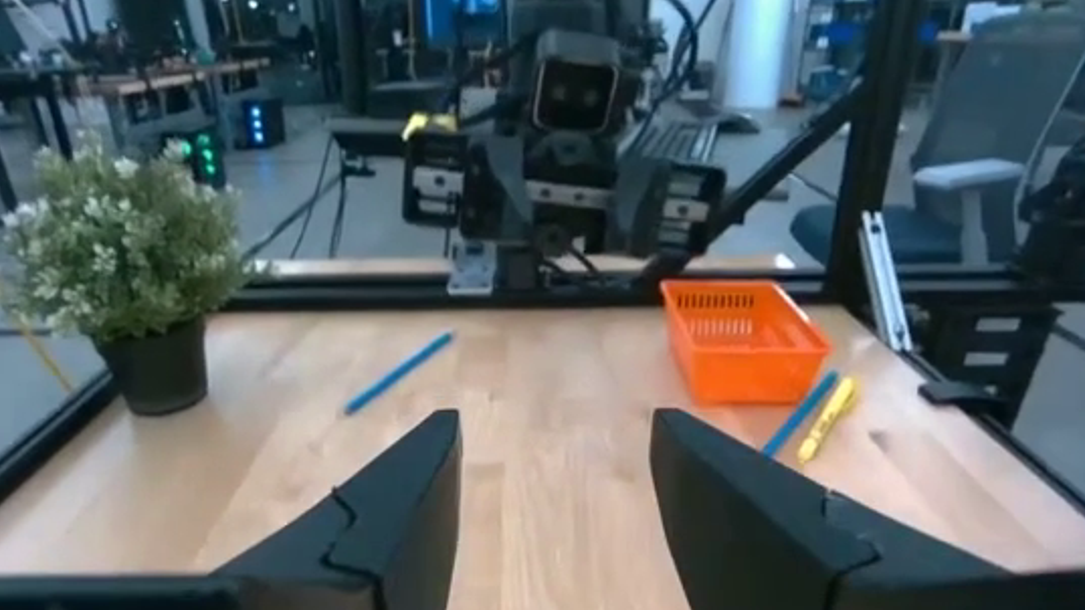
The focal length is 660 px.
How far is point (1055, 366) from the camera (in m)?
2.25
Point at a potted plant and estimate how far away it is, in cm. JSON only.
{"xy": [122, 271], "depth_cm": 46.5}
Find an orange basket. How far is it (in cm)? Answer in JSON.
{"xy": [736, 322], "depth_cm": 66.0}
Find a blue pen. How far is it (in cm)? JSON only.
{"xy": [441, 342], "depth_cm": 66.3}
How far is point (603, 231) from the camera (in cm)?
39.6
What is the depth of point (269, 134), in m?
5.02
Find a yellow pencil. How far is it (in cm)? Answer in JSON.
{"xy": [845, 394], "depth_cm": 53.9}
